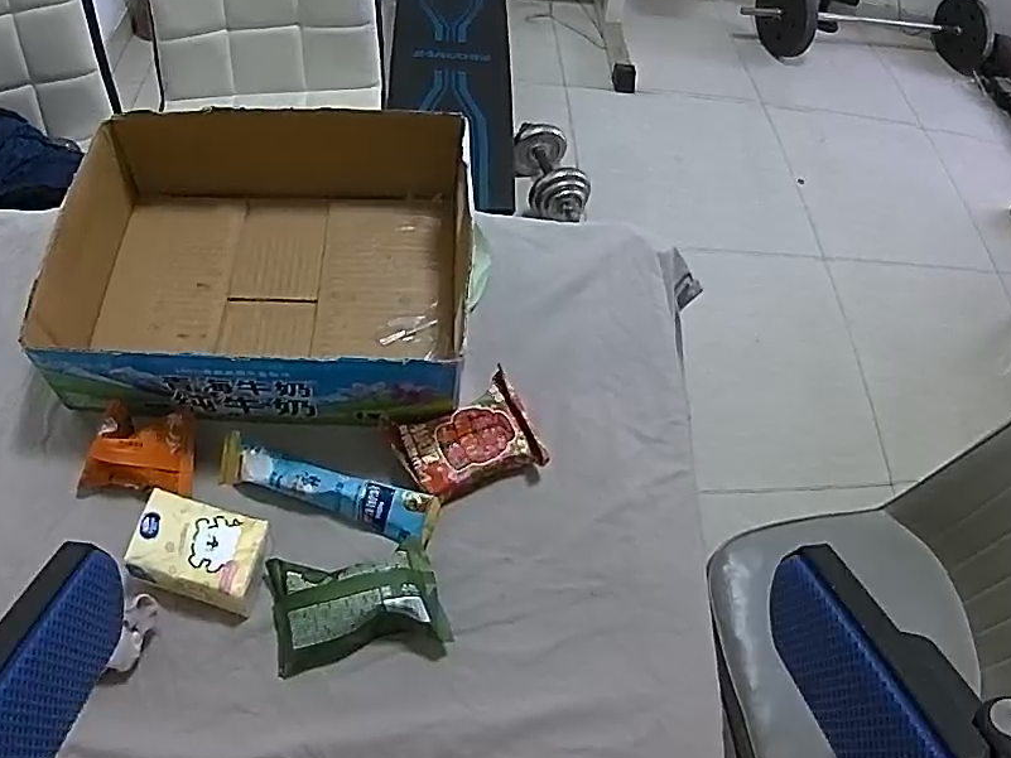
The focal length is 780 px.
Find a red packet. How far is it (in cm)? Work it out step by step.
Location: (466, 438)
Opposite edges: (412, 479), (527, 415)
Span in the image = sqrt((527 - 412)^2 + (479 - 415)^2) = 132 px
Physical span ≈ 9.8 cm
Distance = focal length * physical span / span in the image = 780 * 9.8 / 132 = 57.9 cm
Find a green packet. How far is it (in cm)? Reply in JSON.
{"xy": [359, 604], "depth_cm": 48.1}
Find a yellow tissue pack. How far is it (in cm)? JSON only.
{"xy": [196, 549], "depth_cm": 50.0}
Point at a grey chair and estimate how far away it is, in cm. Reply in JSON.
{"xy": [996, 568], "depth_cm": 74.4}
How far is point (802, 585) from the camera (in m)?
0.11
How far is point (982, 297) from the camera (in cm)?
164.9
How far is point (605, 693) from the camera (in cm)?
48.7
